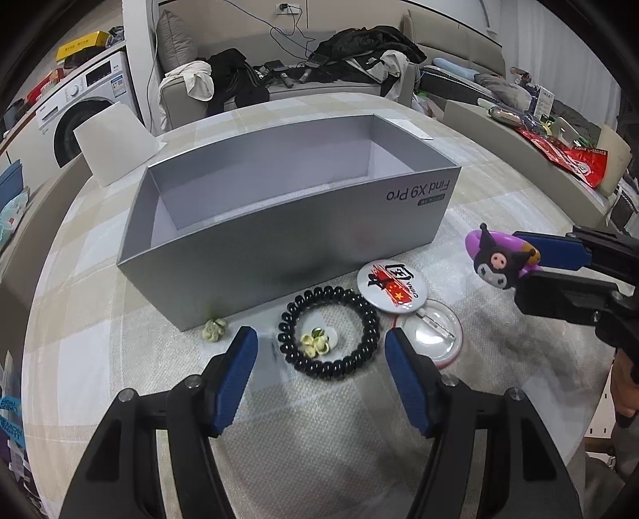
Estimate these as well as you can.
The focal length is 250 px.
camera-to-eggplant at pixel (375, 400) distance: Eggplant not visible.
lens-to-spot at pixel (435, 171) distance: 11.1 centimeters.
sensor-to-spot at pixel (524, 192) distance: 22.6 centimeters.
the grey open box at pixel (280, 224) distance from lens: 9.9 centimeters.
